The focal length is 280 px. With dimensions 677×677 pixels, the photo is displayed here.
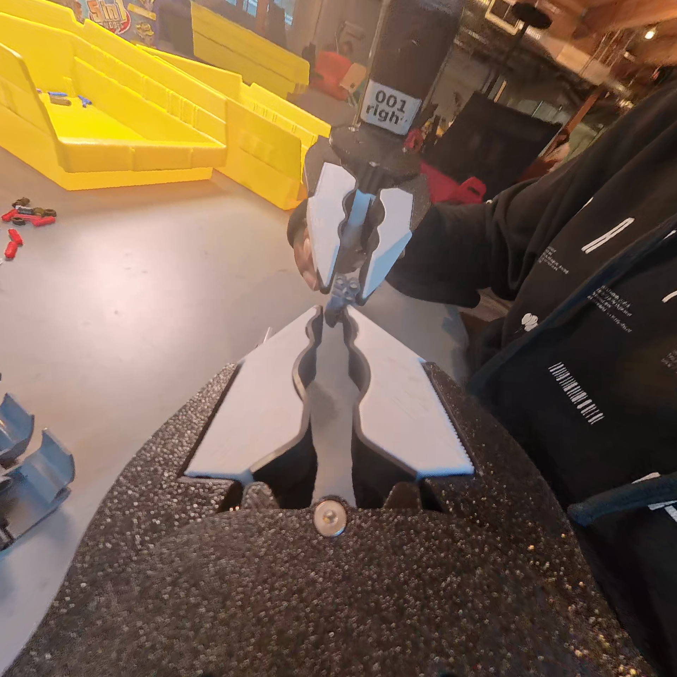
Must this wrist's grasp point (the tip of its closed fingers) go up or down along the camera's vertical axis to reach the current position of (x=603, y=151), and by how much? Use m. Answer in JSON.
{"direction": "up", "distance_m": 0.158}

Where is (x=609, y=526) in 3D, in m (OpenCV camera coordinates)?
(0.155, 0.108, 0.162)

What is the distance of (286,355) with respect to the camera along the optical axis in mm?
100

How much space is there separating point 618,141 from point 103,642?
41.6 cm

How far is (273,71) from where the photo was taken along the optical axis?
78.0 centimetres

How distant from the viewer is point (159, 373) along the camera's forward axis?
189mm

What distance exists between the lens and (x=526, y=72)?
175.83 inches

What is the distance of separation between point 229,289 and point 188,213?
0.469ft

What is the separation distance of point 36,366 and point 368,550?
0.22 meters

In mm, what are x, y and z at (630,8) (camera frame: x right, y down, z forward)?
(3892, -4389, 3779)

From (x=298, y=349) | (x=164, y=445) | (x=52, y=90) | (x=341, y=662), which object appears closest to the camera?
(x=341, y=662)

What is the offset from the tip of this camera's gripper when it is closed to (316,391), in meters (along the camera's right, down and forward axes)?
(-0.018, 0.056, 0.074)

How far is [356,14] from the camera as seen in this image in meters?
3.50

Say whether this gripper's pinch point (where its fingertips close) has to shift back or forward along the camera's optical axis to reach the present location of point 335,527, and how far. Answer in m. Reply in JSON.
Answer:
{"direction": "back", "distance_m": 0.101}

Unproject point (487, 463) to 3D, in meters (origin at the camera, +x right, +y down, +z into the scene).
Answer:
(0.035, 0.029, 0.066)

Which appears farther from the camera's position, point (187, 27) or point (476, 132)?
point (476, 132)

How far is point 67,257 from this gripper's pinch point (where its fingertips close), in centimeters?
23.6

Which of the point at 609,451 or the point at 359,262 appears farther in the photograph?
the point at 359,262

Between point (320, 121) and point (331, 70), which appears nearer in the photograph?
point (320, 121)

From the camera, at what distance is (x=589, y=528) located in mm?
173

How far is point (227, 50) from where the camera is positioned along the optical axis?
2.499 ft

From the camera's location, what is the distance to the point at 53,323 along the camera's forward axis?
186 mm

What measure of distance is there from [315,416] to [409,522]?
163 millimetres

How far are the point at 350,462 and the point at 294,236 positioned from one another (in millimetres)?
172

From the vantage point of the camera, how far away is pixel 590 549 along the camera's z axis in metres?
0.17

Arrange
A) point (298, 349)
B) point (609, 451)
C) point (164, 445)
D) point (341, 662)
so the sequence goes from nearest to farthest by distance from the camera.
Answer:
point (341, 662)
point (164, 445)
point (298, 349)
point (609, 451)

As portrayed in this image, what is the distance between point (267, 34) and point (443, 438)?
3.41 m
